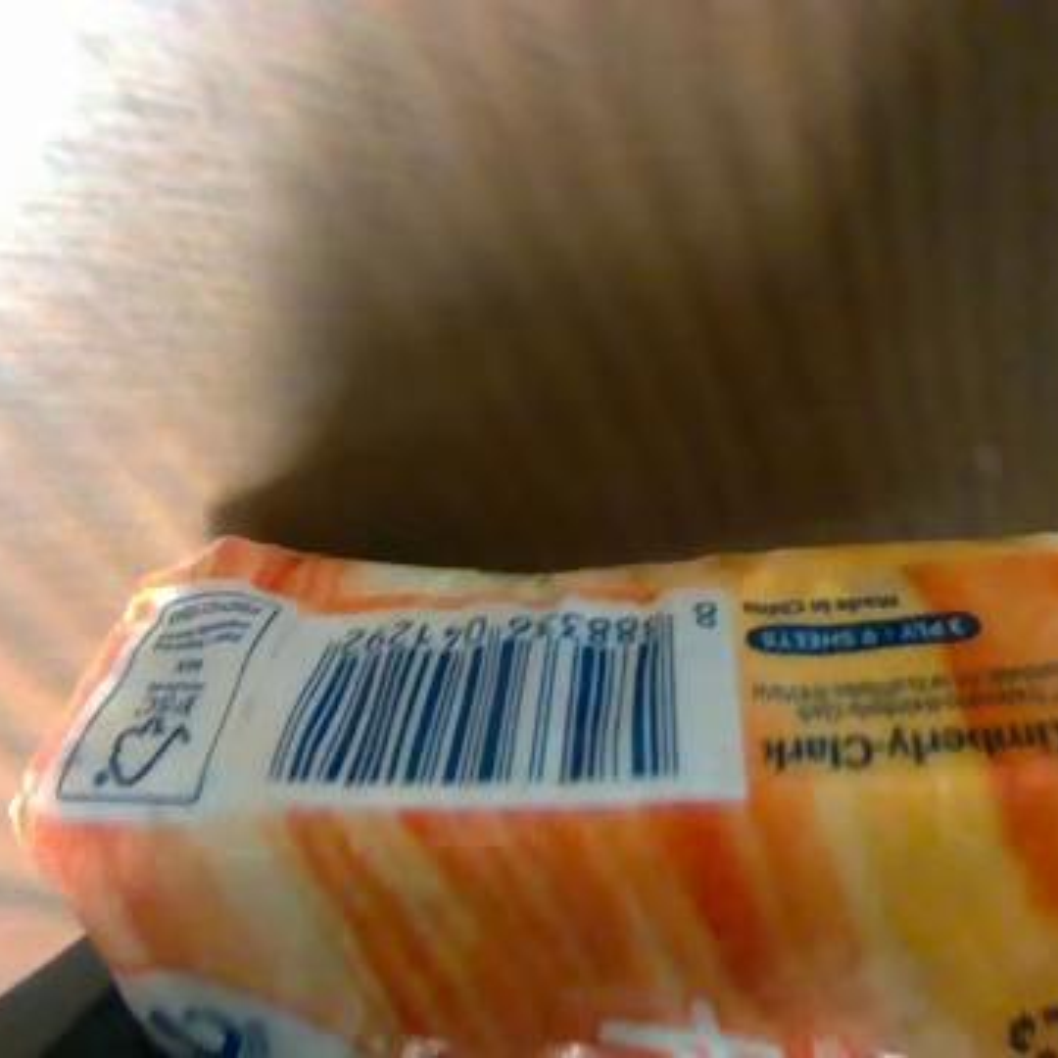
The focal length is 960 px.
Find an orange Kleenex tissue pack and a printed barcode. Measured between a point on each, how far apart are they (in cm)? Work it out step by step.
Orange Kleenex tissue pack: pixel (733, 806), depth ≈ 5.2 cm
Printed barcode: pixel (524, 703), depth ≈ 5.9 cm
Offset across the image ≈ 1.3 cm
Depth offset = 5.9 - 5.2 = 0.7 cm
Distance = √(offset across the image² + depth offset²) = √(1.3² + 0.7²) = 1.5 cm
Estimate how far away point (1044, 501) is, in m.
0.094
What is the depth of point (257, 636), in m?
0.067
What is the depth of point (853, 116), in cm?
6.4
